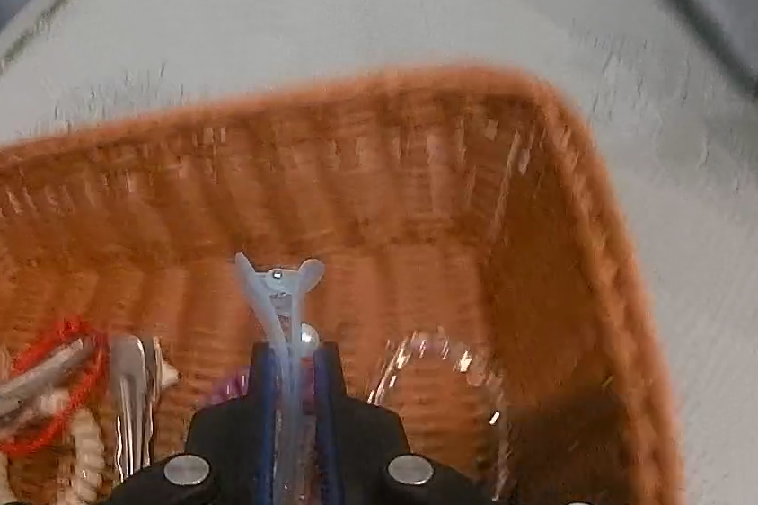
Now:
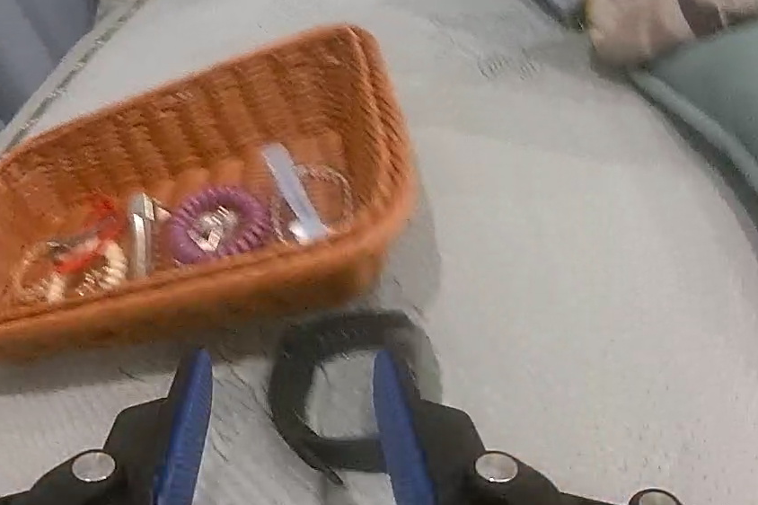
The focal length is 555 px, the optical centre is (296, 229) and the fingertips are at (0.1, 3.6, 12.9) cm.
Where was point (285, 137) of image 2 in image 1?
[381, 243]
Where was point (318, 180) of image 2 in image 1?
[446, 369]
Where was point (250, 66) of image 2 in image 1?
[341, 113]
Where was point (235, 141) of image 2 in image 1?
[296, 232]
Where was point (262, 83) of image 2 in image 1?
[359, 143]
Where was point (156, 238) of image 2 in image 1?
[154, 419]
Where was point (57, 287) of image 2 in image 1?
out of view
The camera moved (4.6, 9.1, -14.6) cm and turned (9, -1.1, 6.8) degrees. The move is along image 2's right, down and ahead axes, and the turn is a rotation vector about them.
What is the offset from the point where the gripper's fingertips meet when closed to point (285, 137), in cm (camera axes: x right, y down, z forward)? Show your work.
Match in image 1: (381, 243)
Lens distortion: small
Without the rotation = (381, 243) rotated by (-9, 1.1, -6.8) degrees = (400, 320)
Shift in y = 320 - 137 = 183 px
Pixels from centre = 320 - 229 = 91 px
Depth = (focal length * move down - pixels from centre * move ahead) / shift = (555 * 9.1 - 91 * (-14.6)) / 183 = (5050.5 - (-1328.6)) / 183 = 6379.1 / 183 = 34.9 cm
Right of the camera = (x - centre x) * depth / focal length = (285 - 296) * 34.9 / 555 = -0.7 cm
Down from the camera = (y - centre y) * depth / focal length = (137 - 229) * 34.9 / 555 = -5.8 cm
Offset = (right, down, depth) - fingertips = (-0.7, -5.8, 34.9) - (0.1, 3.6, 12.9) = (-0.8, -9.4, 22.0) cm
Between the fingers? no
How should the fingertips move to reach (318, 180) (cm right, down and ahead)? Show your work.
Match in image 1: (446, 369)
Lens distortion: small
Without the rotation = (446, 369) rotated by (-9, 1.1, -6.8) degrees = (487, 446)
Shift in y = 446 - 180 = 266 px
Pixels from centre = 446 - 229 = 217 px
Depth = (focal length * move down - pixels from centre * move ahead) / shift = (555 * 9.1 - 217 * (-14.6)) / 266 = (5050.5 - (-3168.2)) / 266 = 8218.7 / 266 = 30.9 cm
Right of the camera = (x - centre x) * depth / focal length = (318 - 296) * 30.9 / 555 = 1.2 cm
Down from the camera = (y - centre y) * depth / focal length = (180 - 229) * 30.9 / 555 = -2.7 cm
Offset = (right, down, depth) - fingertips = (1.2, -2.7, 30.9) - (0.1, 3.6, 12.9) = (1.1, -6.3, 18.0) cm
Between the fingers? no
